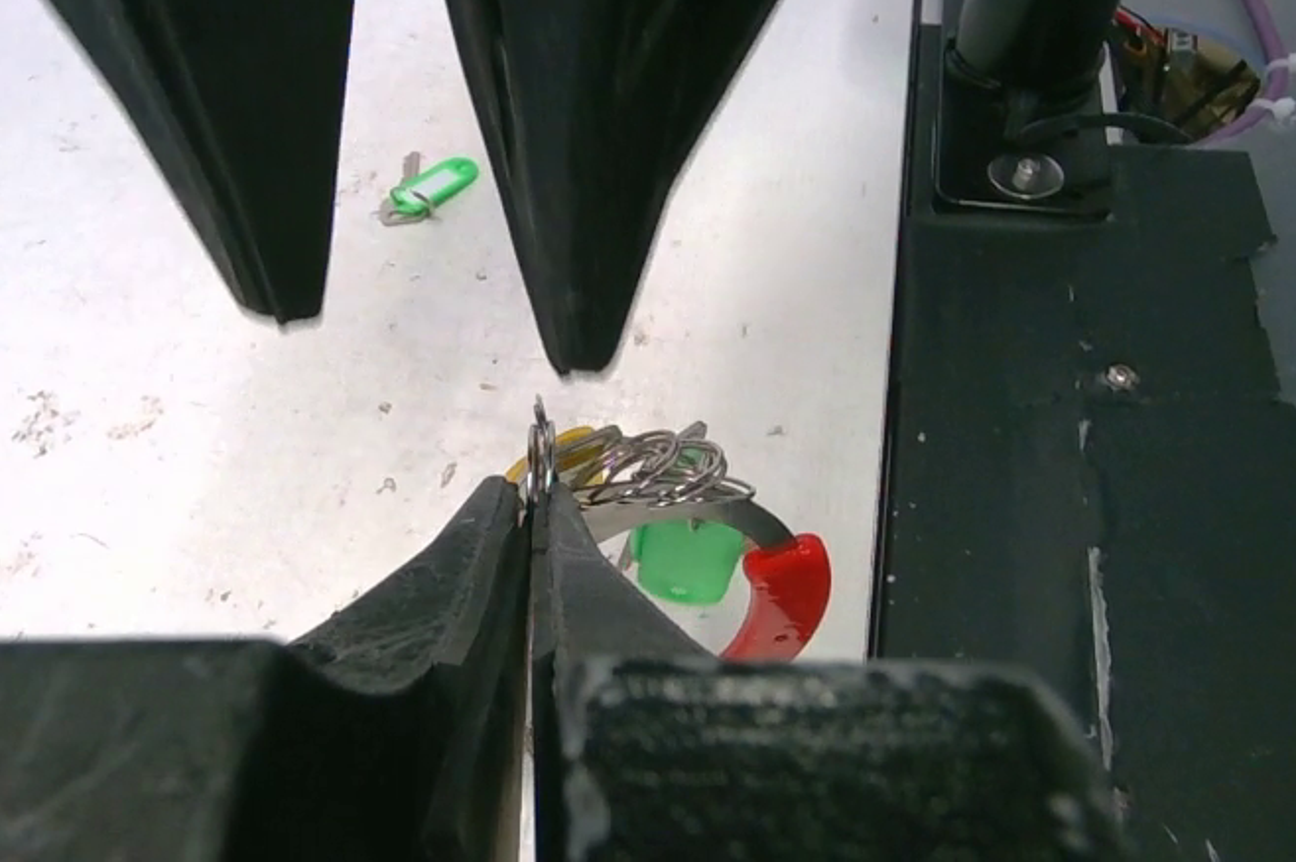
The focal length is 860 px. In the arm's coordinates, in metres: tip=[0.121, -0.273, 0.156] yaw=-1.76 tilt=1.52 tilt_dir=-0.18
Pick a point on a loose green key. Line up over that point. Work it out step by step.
Loose green key: pixel (432, 187)
Spot straight below the gripper: (604, 731)
Gap right in the image ≈ -0.079 m
Gap up in the image ≈ 0.259 m
Image right, in the arm's axes = (cos(yaw), sin(yaw)) = (cos(-1.76), sin(-1.76)) = (-0.188, -0.982)
Image up, in the arm's axes = (-sin(yaw), cos(yaw)) = (0.982, -0.188)
Move = gap right · image right + gap up · image up = -0.079 · (-0.188, -0.982) + 0.259 · (0.982, -0.188) = (0.269, 0.029) m
Goal = tip + move = (0.121, -0.273) + (0.269, 0.029) = (0.390, -0.244) m
Length of the move = √(0.269² + 0.029²) = 0.271 m
Lined up before the move (within 0.02 m)? 0.271 ≥ 0.02, so no
